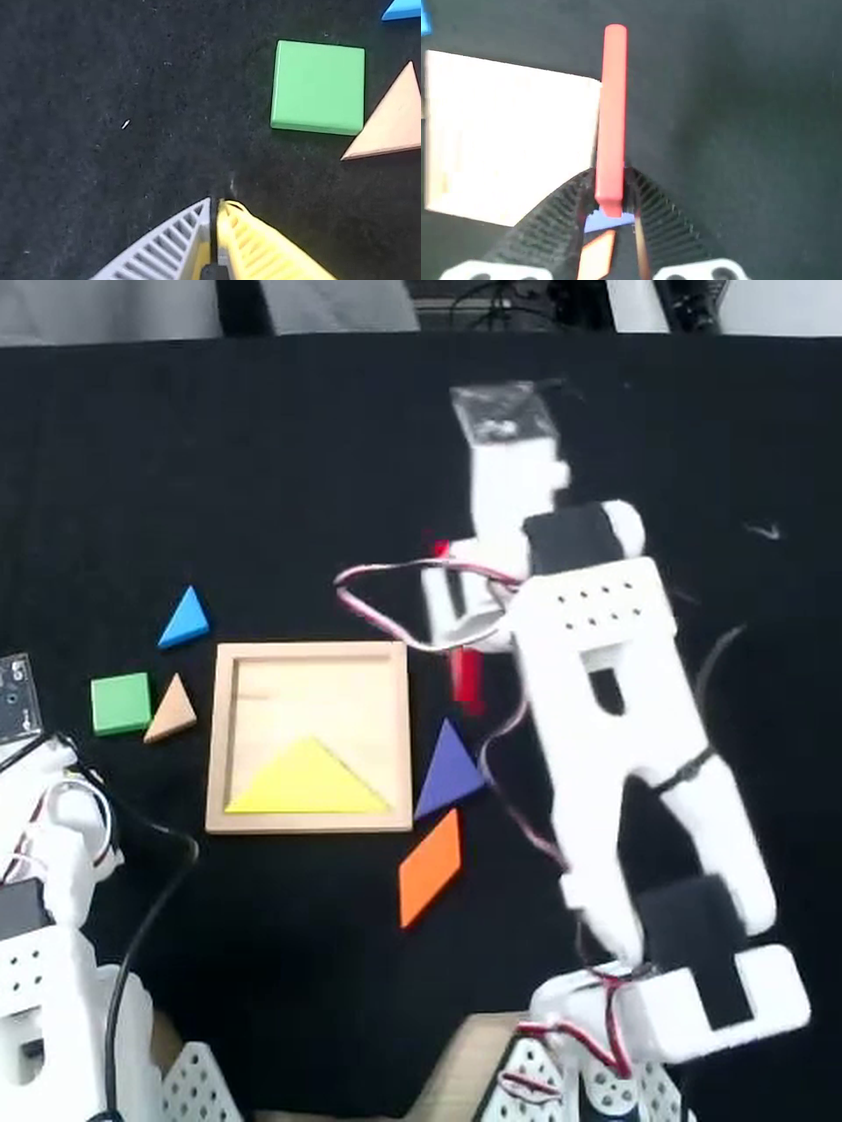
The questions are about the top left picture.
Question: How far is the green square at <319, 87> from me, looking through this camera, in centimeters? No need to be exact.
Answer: 15

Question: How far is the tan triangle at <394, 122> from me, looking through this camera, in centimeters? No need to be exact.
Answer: 15

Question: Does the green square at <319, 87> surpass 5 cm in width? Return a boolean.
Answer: false

